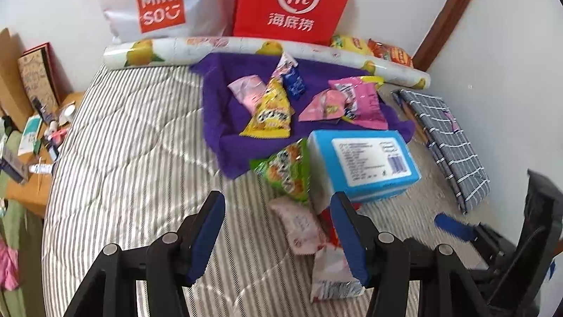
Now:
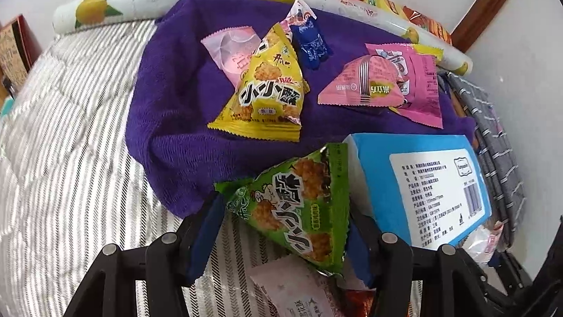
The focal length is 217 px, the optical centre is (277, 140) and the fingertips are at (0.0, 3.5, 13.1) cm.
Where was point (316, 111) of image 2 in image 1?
[298, 125]
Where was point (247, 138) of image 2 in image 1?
[262, 138]
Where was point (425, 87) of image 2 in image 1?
[368, 104]
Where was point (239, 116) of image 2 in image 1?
[258, 127]
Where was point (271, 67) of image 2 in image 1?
[273, 102]
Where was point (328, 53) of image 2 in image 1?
[305, 89]
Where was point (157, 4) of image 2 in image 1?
[191, 57]
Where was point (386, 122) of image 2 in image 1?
[339, 126]
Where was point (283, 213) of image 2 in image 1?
[282, 170]
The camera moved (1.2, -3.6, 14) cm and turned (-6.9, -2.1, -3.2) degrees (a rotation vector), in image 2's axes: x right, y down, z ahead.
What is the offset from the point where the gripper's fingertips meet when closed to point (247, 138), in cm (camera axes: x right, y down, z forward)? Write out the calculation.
In image 1: (262, 138)
Lens distortion: small
With the camera's turn undone = (262, 138) rotated by (6.9, 2.1, 3.2) degrees = (271, 111)
Disparity in y = 111 - 138 = -27 px
Pixels from centre = 111 - 140 = -29 px
Depth = (focal length · move down - pixels from centre · move ahead) / disparity = (217 · (-3.6) - (-29) · 14) / (-27) = (-781.2 - (-406)) / (-27) = -375.2 / (-27) = 13.9 cm
Right of the camera = (x - centre x) · depth / focal length = (247 - 277) · 13.9 / 217 = -1.9 cm
Down from the camera = (y - centre y) · depth / focal length = (138 - 140) · 13.9 / 217 = -0.1 cm
From the fingertips = (right, down, depth) - fingertips = (-1.9, -0.1, 13.9) - (0.0, 3.5, 13.1) = (-1.9, -3.6, 0.8) cm
Between the fingers? no
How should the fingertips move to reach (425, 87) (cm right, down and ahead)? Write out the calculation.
In image 1: (368, 104)
Lens distortion: too large to triangulate
Depth ≈ 19.0 cm
Right of the camera ≈ 16.1 cm
Down from the camera ≈ -5.7 cm
From the fingertips = (right, down, depth) - fingertips = (16.1, -5.7, 19.0) - (0.0, 3.5, 13.1) = (16.1, -9.2, 5.9) cm
Between the fingers? no
